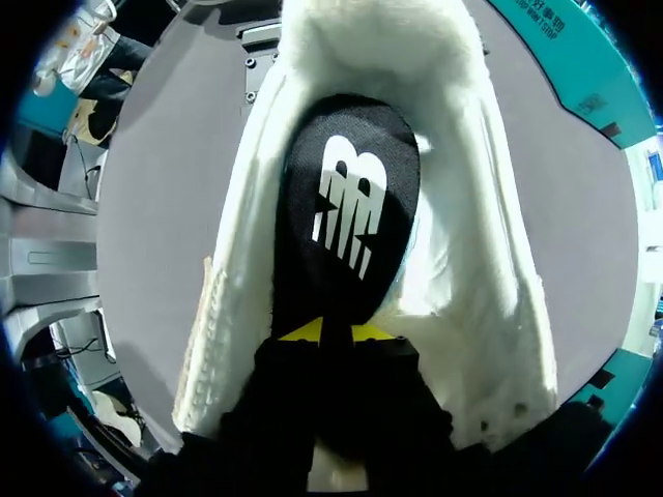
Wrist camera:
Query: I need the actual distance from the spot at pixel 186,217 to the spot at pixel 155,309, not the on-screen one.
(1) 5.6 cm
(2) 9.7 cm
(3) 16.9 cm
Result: (2) 9.7 cm
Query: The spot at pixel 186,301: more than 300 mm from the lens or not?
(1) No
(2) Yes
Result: (1) No
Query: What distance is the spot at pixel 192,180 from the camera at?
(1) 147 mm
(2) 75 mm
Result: (1) 147 mm
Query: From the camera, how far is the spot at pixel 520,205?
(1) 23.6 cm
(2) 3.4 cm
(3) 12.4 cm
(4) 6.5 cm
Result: (3) 12.4 cm
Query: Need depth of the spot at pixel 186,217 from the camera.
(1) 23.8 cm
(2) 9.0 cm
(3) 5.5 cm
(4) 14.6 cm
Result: (4) 14.6 cm
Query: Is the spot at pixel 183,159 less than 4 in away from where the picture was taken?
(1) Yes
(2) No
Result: (2) No
